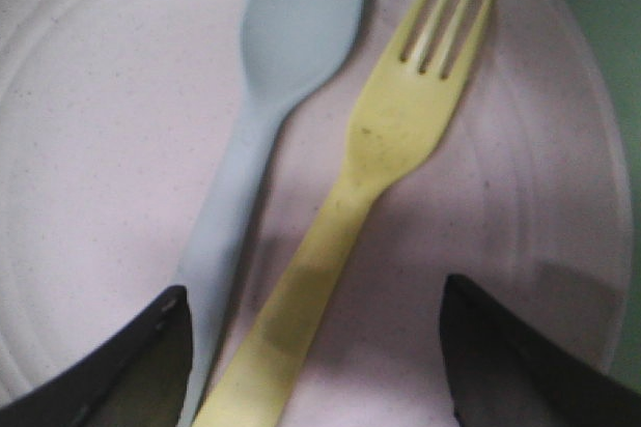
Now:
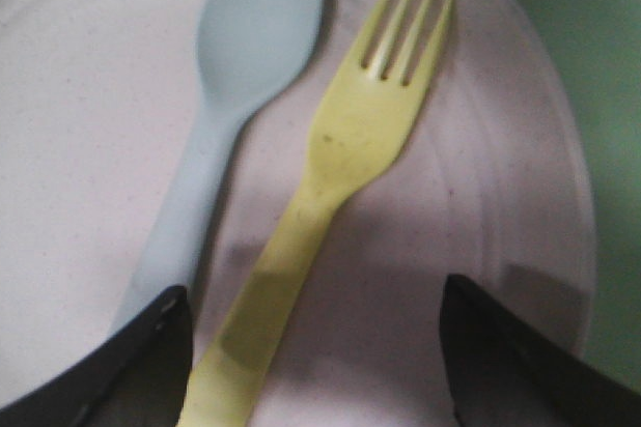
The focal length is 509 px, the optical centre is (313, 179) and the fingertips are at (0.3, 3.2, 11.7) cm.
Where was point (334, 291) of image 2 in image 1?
[370, 279]
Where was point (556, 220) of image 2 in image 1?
[592, 216]
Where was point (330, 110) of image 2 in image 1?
[369, 103]
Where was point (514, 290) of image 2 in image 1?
[548, 288]
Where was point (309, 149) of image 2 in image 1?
[348, 141]
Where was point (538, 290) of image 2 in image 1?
[573, 287]
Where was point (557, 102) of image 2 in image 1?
[597, 94]
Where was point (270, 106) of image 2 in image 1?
[310, 99]
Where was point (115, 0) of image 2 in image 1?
out of view
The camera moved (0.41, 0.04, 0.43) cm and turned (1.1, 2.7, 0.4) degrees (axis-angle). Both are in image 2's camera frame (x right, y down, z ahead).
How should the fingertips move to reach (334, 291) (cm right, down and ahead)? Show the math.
In image 1: (370, 279)
Lens distortion: small
Corrected for the turn = (370, 279) rotated by (-1.1, -2.7, -0.4) degrees = (347, 288)
Disparity in x = 347 - 334 = 13 px
Pixels from centre = 347 - 313 = 34 px
Depth = (focal length * move right - pixels from centre * move ahead) / disparity = (509 * 0.41 - 34 * 0.43) / 13 = (208.69 - 14.62) / 13 = 194.07 / 13 = 14.9 cm
Right of the camera = (x - centre x) * depth / focal length = (334 - 313) * 14.9 / 509 = 0.6 cm
Down from the camera = (y - centre y) * depth / focal length = (291 - 179) * 14.9 / 509 = 3.3 cm
From the fingertips = (right, down, depth) - fingertips = (0.6, 3.3, 14.9) - (0.3, 3.2, 11.7) = (0.3, 0.1, 3.2) cm
Between the fingers? no
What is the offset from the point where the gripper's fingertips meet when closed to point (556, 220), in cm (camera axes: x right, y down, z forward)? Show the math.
In image 1: (592, 216)
Lens distortion: small
Corrected for the turn = (592, 216) rotated by (-1.1, -2.7, -0.4) degrees = (562, 223)
Disparity in x = 562 - 556 = 6 px, too small to triangulate
Estimated depth ~ 11.9 cm
Right of the camera = (x - centre x) * depth / focal length = (556 - 313) * 11.9 / 509 = 5.7 cm
Down from the camera = (y - centre y) * depth / focal length = (220 - 179) * 11.9 / 509 = 1.0 cm
From the fingertips = (right, down, depth) - fingertips = (5.7, 1.0, 11.9) - (0.3, 3.2, 11.7) = (5.4, -2.2, 0.2) cm
Between the fingers? no
